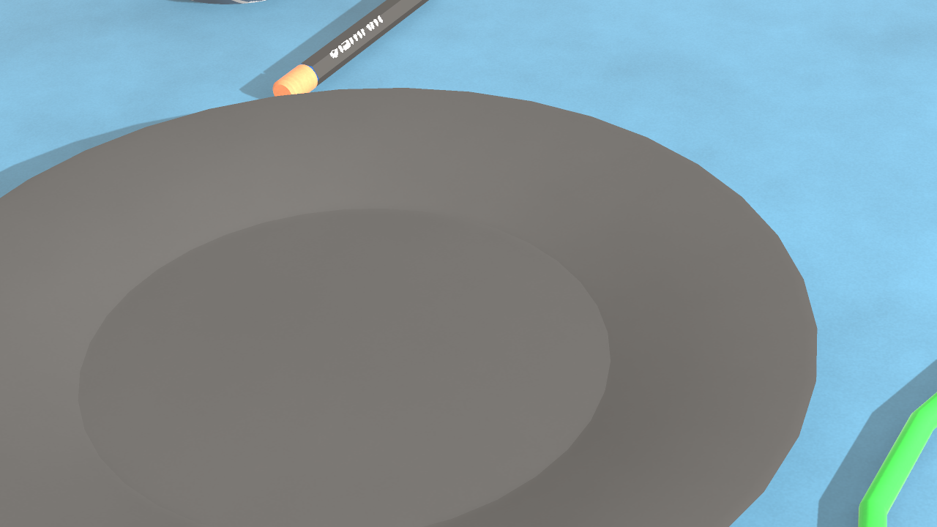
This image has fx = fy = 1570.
- Tell me the distance between the camera and the plate located at (392, 324).
- About 417 mm from the camera.
- Is the point at (214, 397) nearer to the camera than the point at (441, 195), or the other way round?
- I'd say the point at (214, 397).
- What's farther from the viewpoint: the point at (386, 26) or the point at (86, 215)?
- The point at (386, 26) is further.
- How far off is the point at (28, 339) from whoever took this picture?
- Approximately 410 mm.
- Between the point at (86, 215) and the plate located at (392, 324), how far is it?
- Just about 101 mm.
- The point at (774, 337) — depth?
- That's 389 mm.
